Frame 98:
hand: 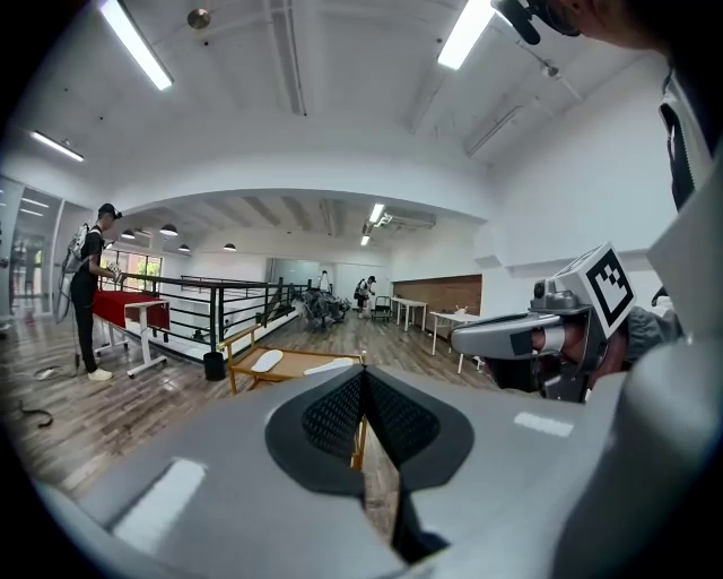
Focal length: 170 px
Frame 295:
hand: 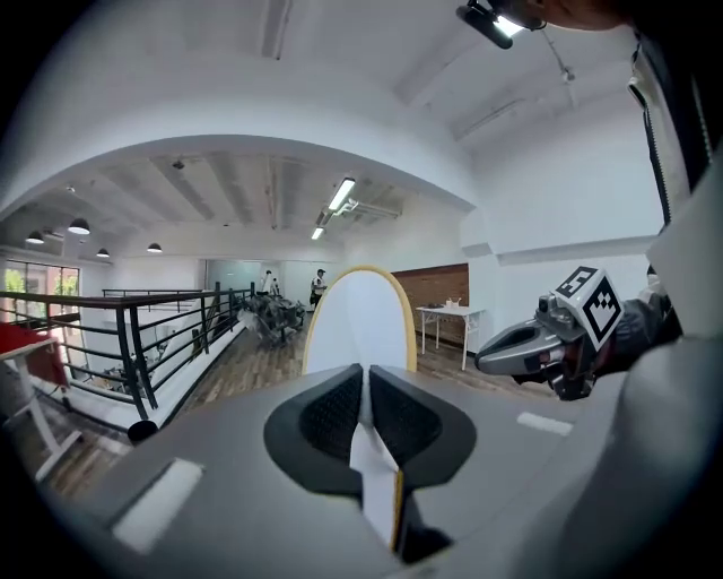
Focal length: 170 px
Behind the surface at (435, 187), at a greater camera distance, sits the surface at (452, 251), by 107 cm.
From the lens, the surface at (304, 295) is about 544 cm away.
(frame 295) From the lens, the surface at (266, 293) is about 451 cm away.
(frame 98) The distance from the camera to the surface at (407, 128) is 186 cm.
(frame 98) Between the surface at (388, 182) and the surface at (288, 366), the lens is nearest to the surface at (288, 366).
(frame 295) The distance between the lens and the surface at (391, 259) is 424 cm.
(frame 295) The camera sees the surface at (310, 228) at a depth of 572 cm.
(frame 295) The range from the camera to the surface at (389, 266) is 432 cm.
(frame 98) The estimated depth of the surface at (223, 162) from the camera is 163 cm.
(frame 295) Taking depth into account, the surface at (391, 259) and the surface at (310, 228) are 327 cm apart.
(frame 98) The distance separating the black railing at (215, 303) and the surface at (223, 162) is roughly 191 cm.
